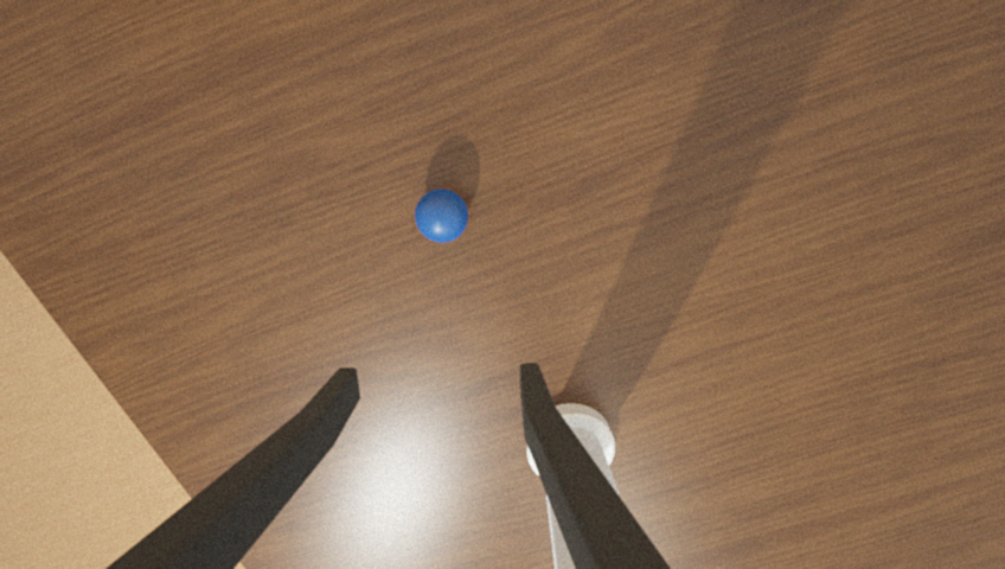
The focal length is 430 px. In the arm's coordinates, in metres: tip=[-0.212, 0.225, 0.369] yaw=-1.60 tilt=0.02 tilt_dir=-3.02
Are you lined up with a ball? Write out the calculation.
Ball: pixel (441, 215)
Where the gripper would land: (478, 213)
Error right in the image ≈ -0.027 m
Error up in the image ≈ 0.006 m
Image right, in the arm's axes = (cos(yaw), sin(yaw)) = (cos(-1.60), sin(-1.60)) = (-0.029, -1.000)
Image up, in the arm's axes = (-sin(yaw), cos(yaw)) = (1.000, -0.029)
Move = error right × image right + error up × image up = -0.027 × (-0.029, -1.000) + 0.006 × (1.000, -0.029) = (0.007, 0.027) m
Goal = tip + move = (-0.212, 0.225) + (0.007, 0.027) = (-0.205, 0.252) m
Distance to move = √(0.007² + 0.027²) = 0.028 m
Lined up (within 0.02 m)? 0.028 ≥ 0.02, so no
